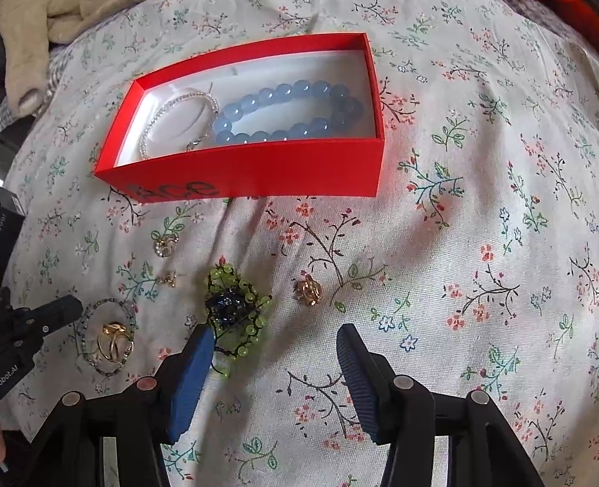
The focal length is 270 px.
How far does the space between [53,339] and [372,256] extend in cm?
27.4

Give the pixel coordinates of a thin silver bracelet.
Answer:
[179, 115]

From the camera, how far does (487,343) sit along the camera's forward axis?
0.124m

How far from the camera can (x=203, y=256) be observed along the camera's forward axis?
17.2 cm

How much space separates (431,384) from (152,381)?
13.6 cm

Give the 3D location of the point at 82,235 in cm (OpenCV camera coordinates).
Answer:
(-19.4, -1.1, 18.9)

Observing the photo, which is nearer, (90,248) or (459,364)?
(459,364)

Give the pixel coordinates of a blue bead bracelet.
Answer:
(289,110)

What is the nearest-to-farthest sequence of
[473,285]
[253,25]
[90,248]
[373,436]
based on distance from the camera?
[373,436], [473,285], [90,248], [253,25]

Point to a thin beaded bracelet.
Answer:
(107, 315)

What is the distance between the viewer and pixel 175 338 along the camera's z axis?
156mm

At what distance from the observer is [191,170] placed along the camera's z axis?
0.469 feet

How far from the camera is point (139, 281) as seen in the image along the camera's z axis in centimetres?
17.2

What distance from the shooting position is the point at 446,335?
0.131 m

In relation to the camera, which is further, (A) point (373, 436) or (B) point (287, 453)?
(B) point (287, 453)

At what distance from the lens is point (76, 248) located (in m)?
0.187

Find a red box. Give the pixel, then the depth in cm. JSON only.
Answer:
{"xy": [267, 173], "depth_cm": 14.5}

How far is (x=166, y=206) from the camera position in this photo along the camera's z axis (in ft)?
0.622

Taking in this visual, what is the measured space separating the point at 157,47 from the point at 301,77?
32.2 centimetres

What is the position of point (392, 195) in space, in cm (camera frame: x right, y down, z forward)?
(5.7, -3.0, 15.8)

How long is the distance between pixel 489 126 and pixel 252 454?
276 millimetres
